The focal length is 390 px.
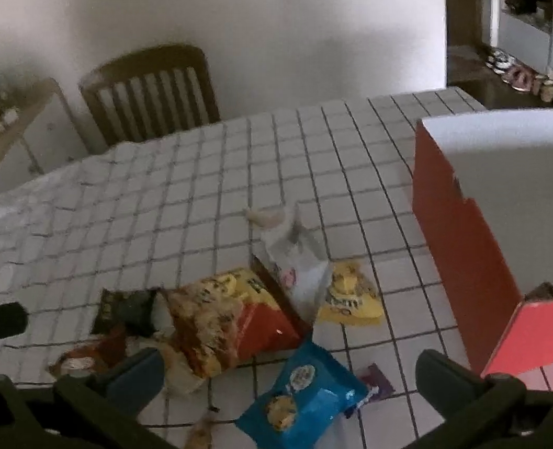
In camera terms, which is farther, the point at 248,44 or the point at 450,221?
the point at 248,44

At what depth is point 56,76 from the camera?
1076mm

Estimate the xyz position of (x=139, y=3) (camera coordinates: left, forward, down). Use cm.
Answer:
(40.7, 97.5, -66.6)

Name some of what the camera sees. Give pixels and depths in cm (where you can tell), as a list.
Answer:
- orange chip bag (227, 319): 26.8 cm
- red box (467, 245): 25.1 cm
- yellow pack (350, 298): 29.6 cm
- small purple pack (376, 384)
- blue cookie pack (305, 402): 23.1 cm
- white wrapper (300, 256): 31.9 cm

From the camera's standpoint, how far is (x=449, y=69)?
2353 mm

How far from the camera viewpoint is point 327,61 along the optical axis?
3.827 feet

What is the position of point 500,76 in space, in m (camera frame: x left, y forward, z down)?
(-1.493, 2.186, -1.042)

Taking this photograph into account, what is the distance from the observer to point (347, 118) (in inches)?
21.67

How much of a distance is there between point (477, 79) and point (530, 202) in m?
2.347

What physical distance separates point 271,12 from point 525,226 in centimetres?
98.6

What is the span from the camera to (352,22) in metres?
1.079

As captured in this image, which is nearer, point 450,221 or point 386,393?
point 386,393

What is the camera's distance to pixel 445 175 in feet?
0.919

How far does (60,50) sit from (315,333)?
1.213m

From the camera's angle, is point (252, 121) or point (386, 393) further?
point (252, 121)

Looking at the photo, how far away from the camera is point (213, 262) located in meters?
0.392

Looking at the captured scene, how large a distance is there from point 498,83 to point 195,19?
2075 mm

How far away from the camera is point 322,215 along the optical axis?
1.348ft
